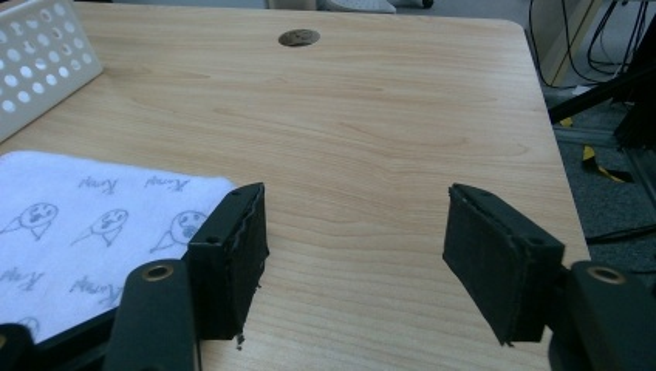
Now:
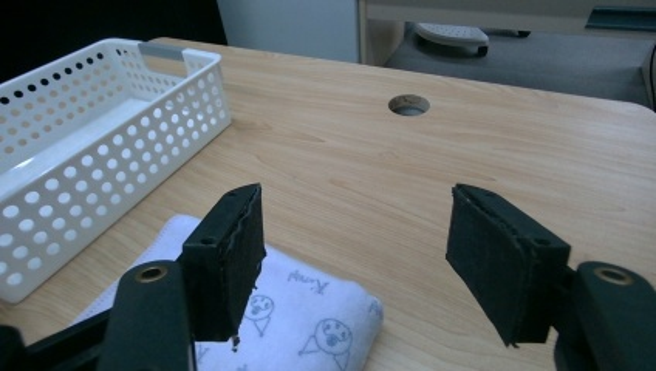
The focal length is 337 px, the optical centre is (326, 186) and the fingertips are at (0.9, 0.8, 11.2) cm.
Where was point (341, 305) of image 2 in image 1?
[201, 197]
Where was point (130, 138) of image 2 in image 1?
out of view
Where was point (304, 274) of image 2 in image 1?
[162, 178]
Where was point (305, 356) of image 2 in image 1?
[158, 252]
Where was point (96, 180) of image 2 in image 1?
out of view
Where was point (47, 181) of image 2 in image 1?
out of view
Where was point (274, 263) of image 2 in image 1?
[130, 175]
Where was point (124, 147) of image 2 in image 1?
out of view
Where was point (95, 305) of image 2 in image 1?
out of view
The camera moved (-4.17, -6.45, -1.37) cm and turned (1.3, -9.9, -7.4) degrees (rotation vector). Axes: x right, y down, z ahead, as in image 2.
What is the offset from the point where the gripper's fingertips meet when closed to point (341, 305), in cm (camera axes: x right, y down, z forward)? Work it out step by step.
In image 1: (201, 197)
Lens distortion: small
Corrected for the turn = (201, 197) rotated by (-1.3, 9.9, 7.4) degrees = (263, 192)
Shift in y = 192 - 305 = -113 px
Pixels from centre = 192 - 186 = 6 px
Depth = (focal length × move down - pixels from centre × move ahead) / shift = (337 × (-6.45) - 6 × (-1.37)) / (-113) = (-2173.65 - (-8.22)) / (-113) = -2165.43 / (-113) = 19.2 cm
Right of the camera = (x - centre x) × depth / focal length = (341 - 326) × 19.2 / 337 = 0.9 cm
Down from the camera = (y - centre y) × depth / focal length = (305 - 186) × 19.2 / 337 = 6.8 cm
From the fingertips = (right, down, depth) - fingertips = (0.9, 6.8, 19.2) - (0.9, 0.8, 11.2) = (0.0, 6.0, 8.0) cm
Is that point where the fingertips would close? no
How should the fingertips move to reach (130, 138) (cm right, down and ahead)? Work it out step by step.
In image 1: out of view, so can't triangulate
Depth ≈ 29.4 cm
Right of the camera = (x - centre x) × depth / focal length = (130 - 326) × 29.4 / 337 = -17.1 cm
Down from the camera = (y - centre y) × depth / focal length = (138 - 186) × 29.4 / 337 = -4.2 cm
From the fingertips = (right, down, depth) - fingertips = (-17.1, -4.2, 29.4) - (0.9, 0.8, 11.2) = (-18.0, -5.0, 18.2) cm
Is that point where the fingertips would close? no
